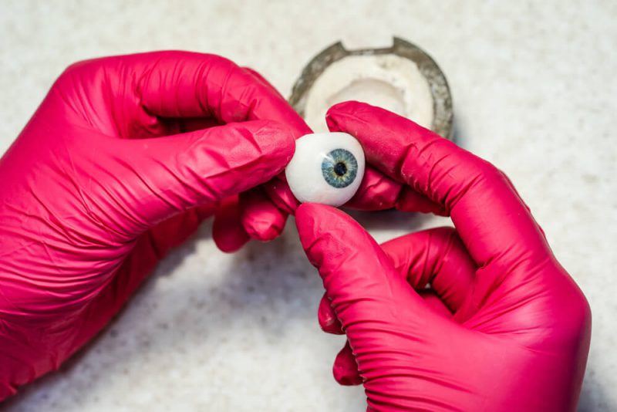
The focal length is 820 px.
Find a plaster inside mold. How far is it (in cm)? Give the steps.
Pixel: (371, 88)
Edges: (308, 92), (429, 86)
Size in pixels = √((429 - 308)² + (92 - 86)²) = 121 px
True size ≈ 4.3 cm
Depth = focal length · true size / size in pixels = 820 · 4.3 / 121 = 29.1 cm
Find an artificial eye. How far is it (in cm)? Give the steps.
Pixel: (325, 168)
Edges: (290, 187), (361, 149)
Size in pixels = √((361 - 290)² + (187 - 149)²) = 81 px
True size ≈ 2.4 cm
Depth = focal length · true size / size in pixels = 820 · 2.4 / 81 = 24.3 cm
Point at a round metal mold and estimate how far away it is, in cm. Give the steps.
Pixel: (396, 49)
Edges: (305, 66), (448, 89)
Size in pixels = √((448 - 305)² + (89 - 66)²) = 145 px
True size ≈ 5.0 cm
Depth = focal length · true size / size in pixels = 820 · 5.0 / 145 = 28.3 cm
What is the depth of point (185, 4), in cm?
33.0
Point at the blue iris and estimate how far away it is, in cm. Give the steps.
Pixel: (339, 168)
Edges: (338, 187), (341, 149)
Size in pixels = √((341 - 338)² + (187 - 149)²) = 38 px
True size ≈ 1.1 cm
Depth = focal length · true size / size in pixels = 820 · 1.1 / 38 = 23.7 cm
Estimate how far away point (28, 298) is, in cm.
24.9
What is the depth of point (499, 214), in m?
0.240
